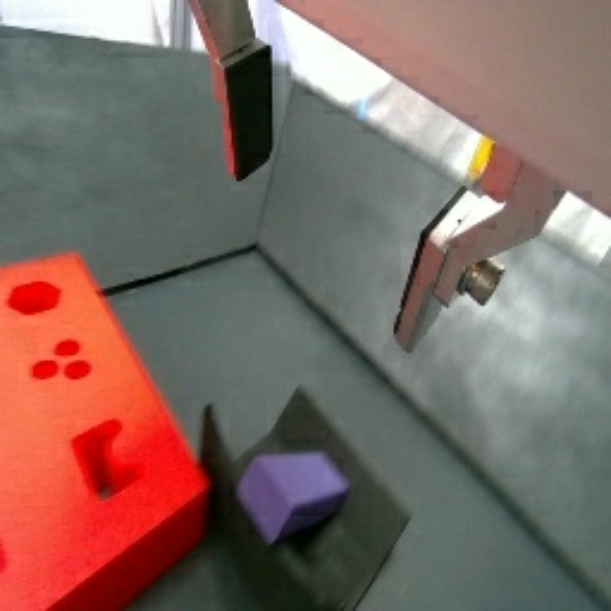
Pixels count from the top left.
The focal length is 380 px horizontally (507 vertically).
Query: is the surface at [297, 235] more distant from the lens than the surface at [44, 380]
(yes/no)
Result: Yes.
Query: Can you tell if the surface at [581, 385] is closer to the camera than the surface at [27, 500]? (yes/no)
Result: No.
Query: For this image, is the surface at [29, 321] less than 36 centimetres away from the camera? (yes/no)
Result: Yes.
Query: If you measured straight from the surface at [29, 321] to the surface at [232, 309] with a ruler, what would you get? No need to be exact. Write numbers in words.
Result: Twenty centimetres.
Query: Where along the depth axis is the surface at [39, 373], counting from the camera? No need to be exact. Write numbers in words.
Result: Twenty-six centimetres.
